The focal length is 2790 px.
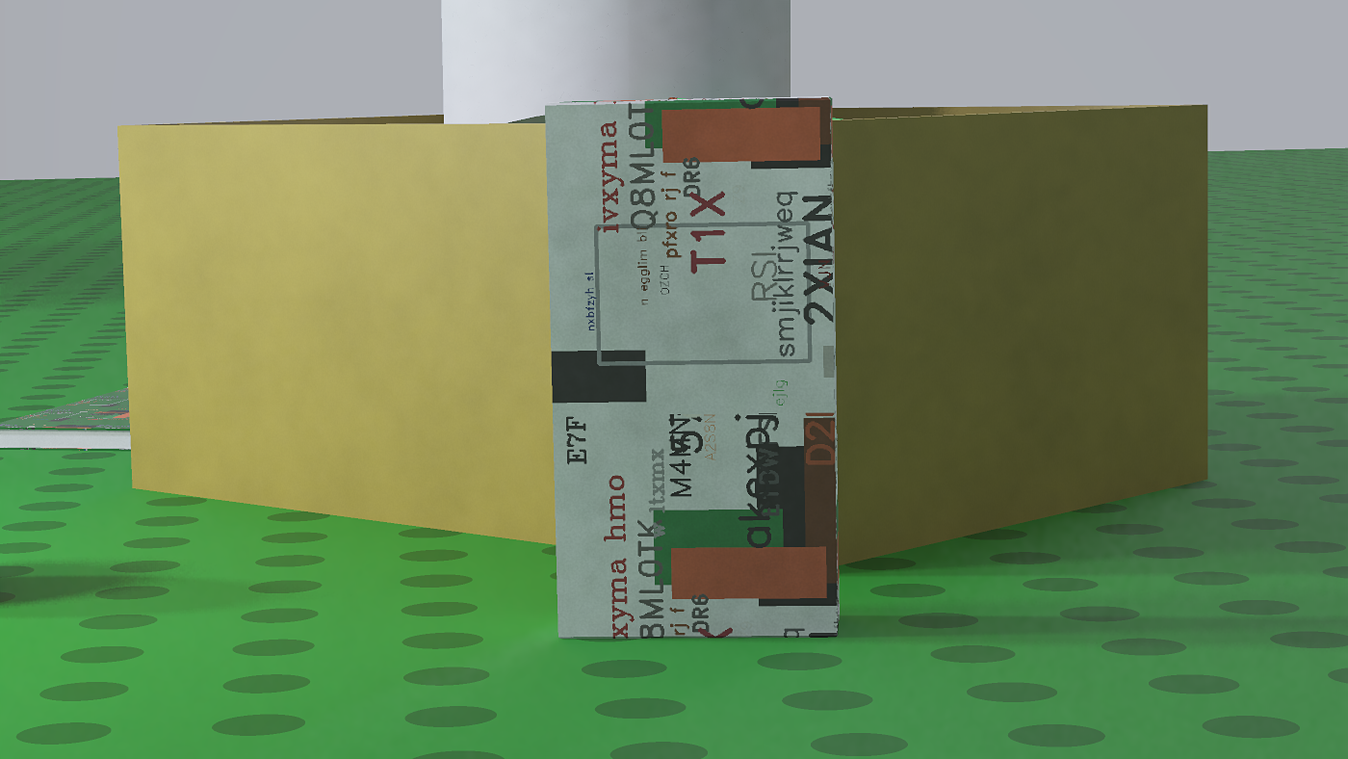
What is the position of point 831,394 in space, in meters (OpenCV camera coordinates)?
(0.052, 0.005, 0.925)

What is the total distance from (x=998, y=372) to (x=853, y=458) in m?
0.100

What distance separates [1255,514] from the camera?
3.838 ft

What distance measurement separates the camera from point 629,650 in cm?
92.1

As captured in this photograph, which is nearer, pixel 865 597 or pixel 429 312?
pixel 865 597

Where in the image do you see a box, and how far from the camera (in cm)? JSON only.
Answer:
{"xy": [693, 367], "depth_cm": 92.8}

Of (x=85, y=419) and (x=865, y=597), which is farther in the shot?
(x=85, y=419)

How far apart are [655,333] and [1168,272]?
384 mm

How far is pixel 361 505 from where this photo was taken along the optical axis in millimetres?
1207

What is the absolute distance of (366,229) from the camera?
118.8 centimetres

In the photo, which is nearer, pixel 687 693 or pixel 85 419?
pixel 687 693

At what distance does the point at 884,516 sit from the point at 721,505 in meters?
0.172

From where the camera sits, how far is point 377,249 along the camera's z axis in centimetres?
118.5

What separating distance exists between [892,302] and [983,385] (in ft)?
0.236

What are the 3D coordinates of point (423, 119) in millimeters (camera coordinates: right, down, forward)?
(-129, -133, 1431)

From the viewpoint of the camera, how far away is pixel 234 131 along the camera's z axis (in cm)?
124.0

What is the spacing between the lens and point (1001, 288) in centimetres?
114.1

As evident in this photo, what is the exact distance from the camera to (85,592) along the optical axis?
1.046 metres
